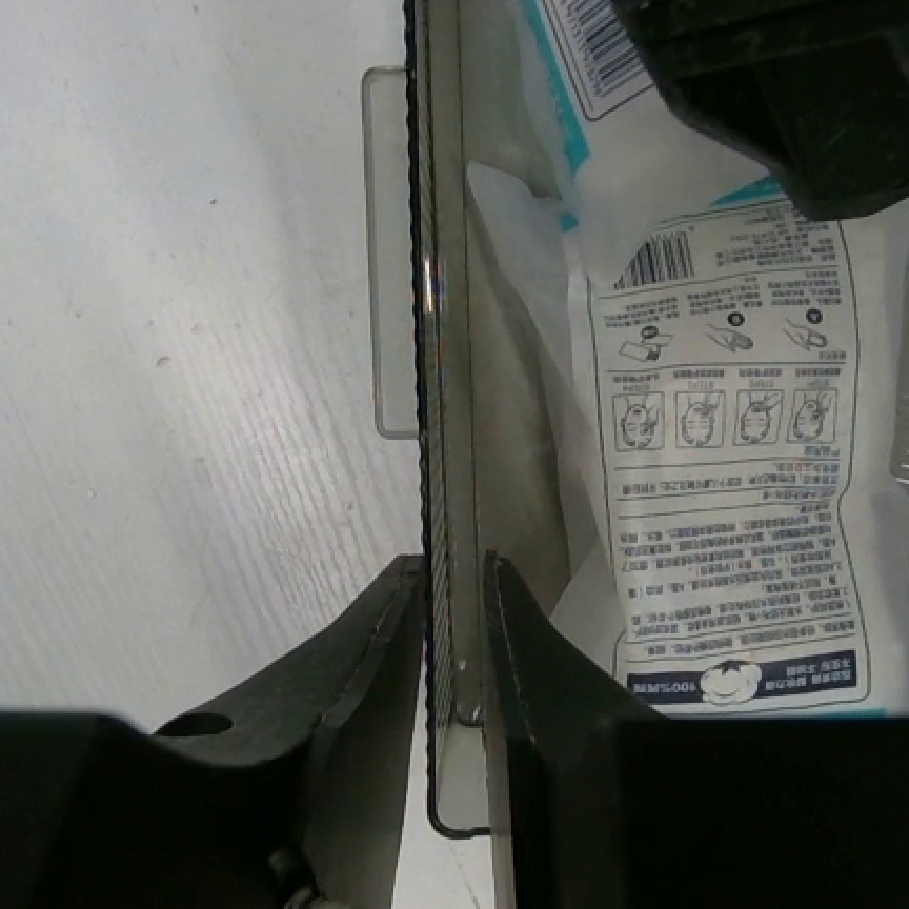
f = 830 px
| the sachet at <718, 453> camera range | 165 mm |
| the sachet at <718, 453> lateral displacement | 52 mm right |
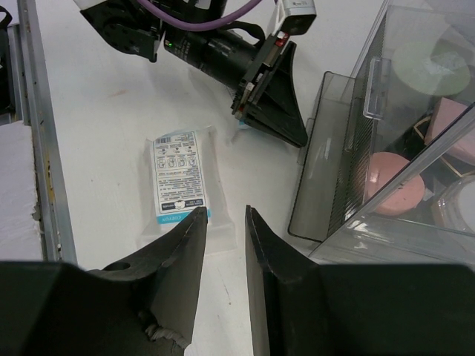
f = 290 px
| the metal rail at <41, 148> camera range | 423 mm |
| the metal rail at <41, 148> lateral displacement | 284 mm left |
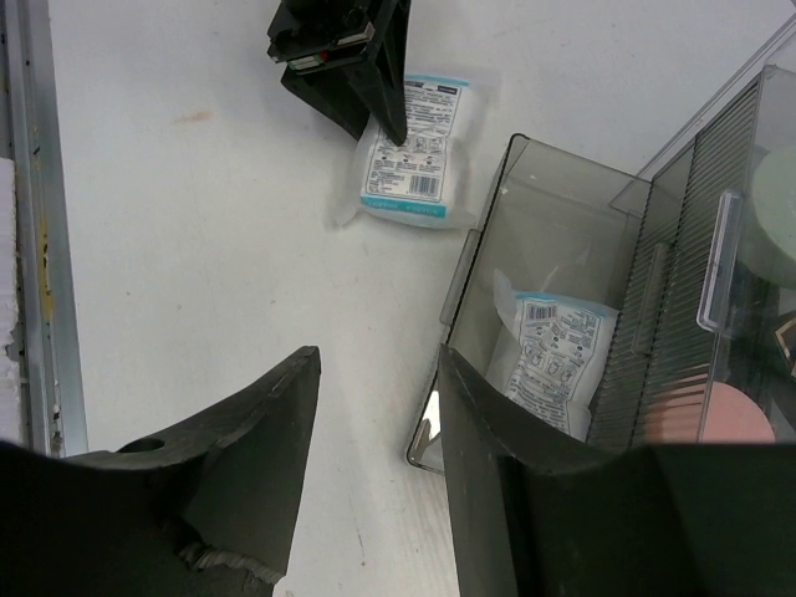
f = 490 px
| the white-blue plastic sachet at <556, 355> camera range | 304 mm |
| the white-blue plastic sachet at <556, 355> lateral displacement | 104 mm right |
